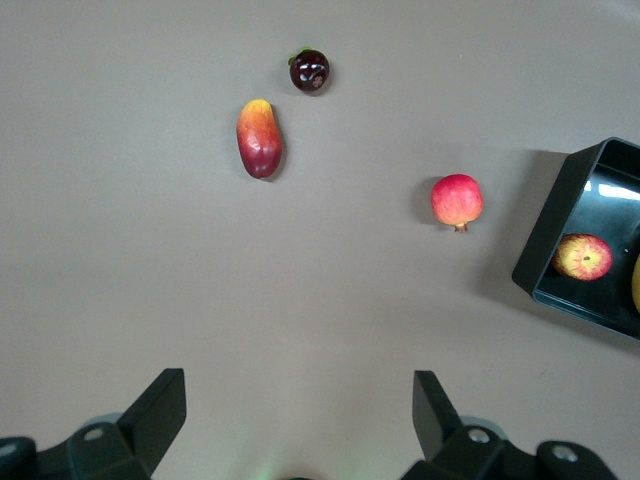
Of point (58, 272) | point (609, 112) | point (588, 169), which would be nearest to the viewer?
point (588, 169)

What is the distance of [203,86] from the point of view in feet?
2.096

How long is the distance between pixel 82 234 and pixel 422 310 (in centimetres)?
61.5

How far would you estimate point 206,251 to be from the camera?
67.7 centimetres

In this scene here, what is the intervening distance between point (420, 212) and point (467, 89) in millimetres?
205

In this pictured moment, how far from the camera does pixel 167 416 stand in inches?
5.32

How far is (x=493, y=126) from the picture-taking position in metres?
0.610

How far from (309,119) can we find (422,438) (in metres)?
0.568

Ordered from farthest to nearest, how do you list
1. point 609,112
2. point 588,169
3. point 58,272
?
point 58,272 → point 609,112 → point 588,169

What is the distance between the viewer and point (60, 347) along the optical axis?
72.3cm

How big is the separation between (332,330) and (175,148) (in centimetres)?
41.2

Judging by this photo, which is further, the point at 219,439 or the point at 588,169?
the point at 219,439

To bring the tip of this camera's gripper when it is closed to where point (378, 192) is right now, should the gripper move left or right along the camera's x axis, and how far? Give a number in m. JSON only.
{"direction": "right", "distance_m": 0.101}

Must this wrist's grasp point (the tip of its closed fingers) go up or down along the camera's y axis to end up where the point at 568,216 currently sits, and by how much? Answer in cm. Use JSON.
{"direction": "up", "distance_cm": 10.0}

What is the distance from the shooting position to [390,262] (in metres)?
0.652

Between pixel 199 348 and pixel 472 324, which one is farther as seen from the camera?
pixel 199 348

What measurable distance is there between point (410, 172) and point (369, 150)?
76mm

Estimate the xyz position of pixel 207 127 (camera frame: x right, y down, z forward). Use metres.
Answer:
(-0.194, -0.196, 0.648)

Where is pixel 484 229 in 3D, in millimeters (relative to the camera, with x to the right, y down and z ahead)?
(264, -24, 633)

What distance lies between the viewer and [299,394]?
69.6 cm

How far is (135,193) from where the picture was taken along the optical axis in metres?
0.673

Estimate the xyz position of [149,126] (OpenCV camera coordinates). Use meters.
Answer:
(-0.295, -0.200, 0.655)

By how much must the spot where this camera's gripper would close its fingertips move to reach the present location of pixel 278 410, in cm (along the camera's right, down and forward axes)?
(-7.1, 24.0, 53.9)

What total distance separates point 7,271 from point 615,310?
3.504ft

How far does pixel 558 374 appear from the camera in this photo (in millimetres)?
652

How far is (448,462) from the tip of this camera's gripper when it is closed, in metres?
0.085

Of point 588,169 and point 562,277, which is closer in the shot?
point 588,169
